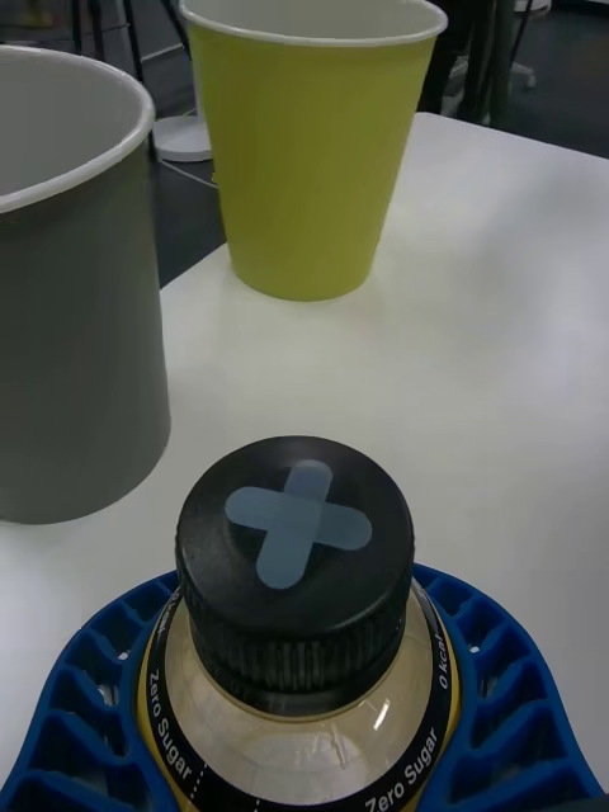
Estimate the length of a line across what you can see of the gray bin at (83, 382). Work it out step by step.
Real size ≈ 27.6 cm
Edge pixels: (85, 58), (85, 514)
Size in pixels = 514 - 58 = 456 px
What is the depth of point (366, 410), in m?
0.42
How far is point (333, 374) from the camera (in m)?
0.44
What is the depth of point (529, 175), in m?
0.74
